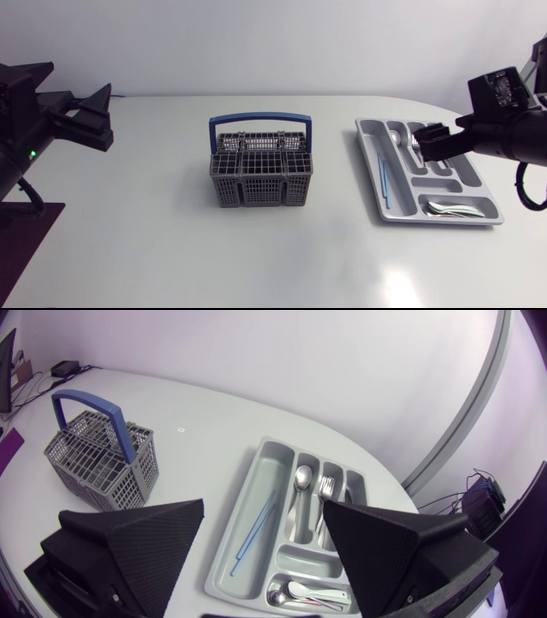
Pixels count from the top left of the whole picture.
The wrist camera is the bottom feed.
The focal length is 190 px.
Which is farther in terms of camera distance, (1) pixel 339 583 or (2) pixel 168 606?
(1) pixel 339 583

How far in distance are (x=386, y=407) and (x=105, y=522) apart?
805 mm

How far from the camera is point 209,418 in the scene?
1.820 ft

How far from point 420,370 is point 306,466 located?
0.580 m

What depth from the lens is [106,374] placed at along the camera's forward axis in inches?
24.37

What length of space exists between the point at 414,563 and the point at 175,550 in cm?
8.8

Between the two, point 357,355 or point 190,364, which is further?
point 190,364

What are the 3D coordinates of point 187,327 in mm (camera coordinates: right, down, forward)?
(-281, -450, 543)

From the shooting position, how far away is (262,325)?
0.522 m

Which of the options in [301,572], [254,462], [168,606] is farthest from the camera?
[254,462]

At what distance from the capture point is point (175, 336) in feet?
1.864

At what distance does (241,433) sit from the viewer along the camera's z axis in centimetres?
54.0

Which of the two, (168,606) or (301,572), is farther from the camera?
(301,572)

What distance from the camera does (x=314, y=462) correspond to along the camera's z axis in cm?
46.3

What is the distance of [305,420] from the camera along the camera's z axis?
686mm

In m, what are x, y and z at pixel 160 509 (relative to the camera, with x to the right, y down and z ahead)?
(-0.041, 0.022, 0.066)

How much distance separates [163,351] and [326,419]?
0.695 metres

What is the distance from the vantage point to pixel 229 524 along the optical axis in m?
0.297

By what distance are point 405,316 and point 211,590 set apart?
860 millimetres

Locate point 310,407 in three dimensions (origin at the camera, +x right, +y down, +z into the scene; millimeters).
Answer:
(167, -172, 696)

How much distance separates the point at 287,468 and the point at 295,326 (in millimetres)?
438

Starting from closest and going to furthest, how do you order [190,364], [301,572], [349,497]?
[301,572] < [349,497] < [190,364]

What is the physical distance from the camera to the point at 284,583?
0.277m
